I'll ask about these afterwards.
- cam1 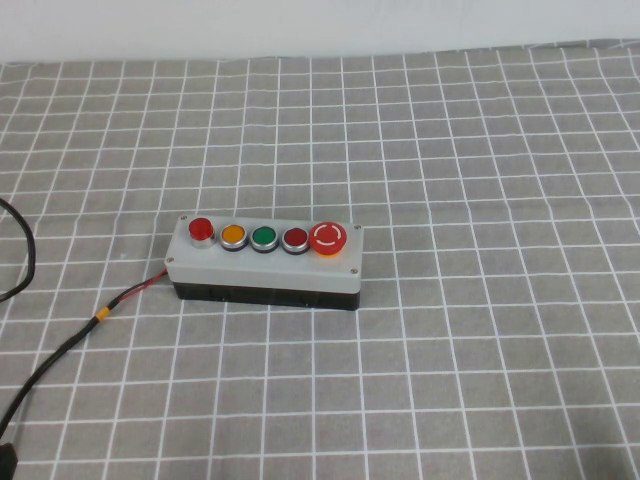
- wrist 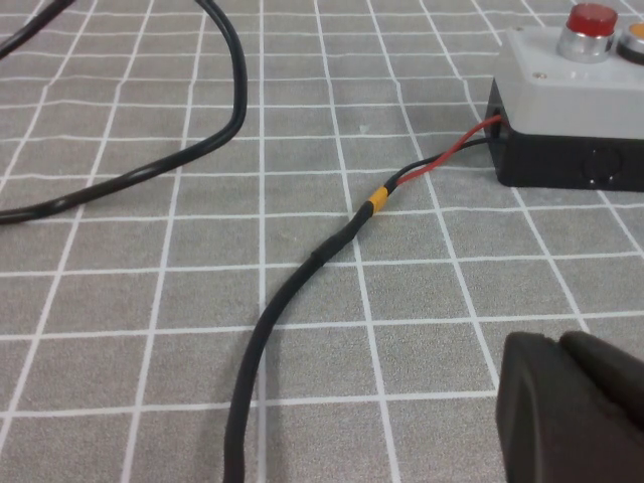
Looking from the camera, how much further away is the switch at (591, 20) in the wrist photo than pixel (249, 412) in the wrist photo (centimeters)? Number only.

7.6

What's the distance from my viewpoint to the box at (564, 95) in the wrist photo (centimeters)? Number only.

31.7

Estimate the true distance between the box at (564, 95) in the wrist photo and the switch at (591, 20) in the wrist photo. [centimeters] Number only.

4.0

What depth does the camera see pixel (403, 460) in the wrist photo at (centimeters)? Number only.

22.9

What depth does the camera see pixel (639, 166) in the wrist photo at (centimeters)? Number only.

34.2

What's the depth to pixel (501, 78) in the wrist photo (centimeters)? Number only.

34.3

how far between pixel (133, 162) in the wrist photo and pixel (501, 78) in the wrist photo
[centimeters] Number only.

22.0

